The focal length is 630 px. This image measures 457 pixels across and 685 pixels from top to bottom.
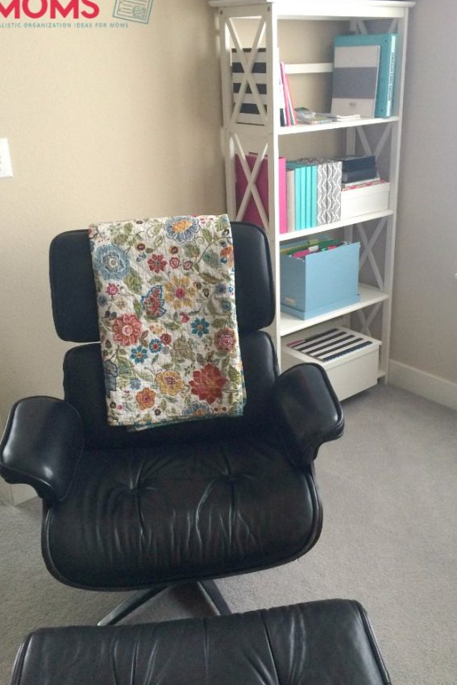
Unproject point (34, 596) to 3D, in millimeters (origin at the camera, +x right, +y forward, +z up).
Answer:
(-547, 1790, -717)

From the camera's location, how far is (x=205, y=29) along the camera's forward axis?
84.7 inches

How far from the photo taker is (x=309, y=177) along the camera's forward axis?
7.43ft

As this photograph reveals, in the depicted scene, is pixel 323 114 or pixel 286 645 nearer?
pixel 286 645

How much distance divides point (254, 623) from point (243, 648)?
60mm

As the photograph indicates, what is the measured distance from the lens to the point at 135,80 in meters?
2.04

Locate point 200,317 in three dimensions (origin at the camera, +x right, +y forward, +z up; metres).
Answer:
(-0.08, 1.74, 0.07)

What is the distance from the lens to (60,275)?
1.66 metres

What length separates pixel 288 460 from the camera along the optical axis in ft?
5.20

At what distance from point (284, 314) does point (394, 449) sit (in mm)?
664

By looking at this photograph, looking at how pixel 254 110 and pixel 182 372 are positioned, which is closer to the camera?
pixel 182 372

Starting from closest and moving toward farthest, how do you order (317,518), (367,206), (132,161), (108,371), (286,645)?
(286,645) → (317,518) → (108,371) → (132,161) → (367,206)

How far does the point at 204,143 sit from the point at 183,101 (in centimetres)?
17

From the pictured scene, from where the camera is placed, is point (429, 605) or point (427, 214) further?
point (427, 214)

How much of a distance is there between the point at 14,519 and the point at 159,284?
0.99 metres

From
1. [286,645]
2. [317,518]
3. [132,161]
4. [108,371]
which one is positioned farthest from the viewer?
[132,161]

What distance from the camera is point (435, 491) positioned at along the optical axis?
6.98 feet

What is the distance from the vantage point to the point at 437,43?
2292 millimetres

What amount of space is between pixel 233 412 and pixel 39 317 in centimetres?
75

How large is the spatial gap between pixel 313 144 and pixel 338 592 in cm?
172

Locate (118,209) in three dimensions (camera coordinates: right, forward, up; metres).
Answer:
(-0.37, 2.13, 0.45)

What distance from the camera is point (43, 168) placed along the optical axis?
1.93 m

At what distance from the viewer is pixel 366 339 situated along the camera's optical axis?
2.69m
